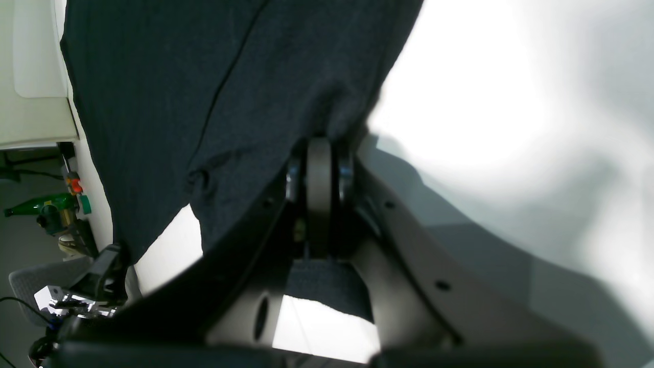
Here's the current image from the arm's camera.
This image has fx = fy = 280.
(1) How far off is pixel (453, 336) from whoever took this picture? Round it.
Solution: about 0.05 meters
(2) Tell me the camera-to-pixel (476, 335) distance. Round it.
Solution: about 0.05 meters
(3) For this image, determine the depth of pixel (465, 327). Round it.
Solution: about 0.05 meters
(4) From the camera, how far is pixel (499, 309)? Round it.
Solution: about 0.05 meters
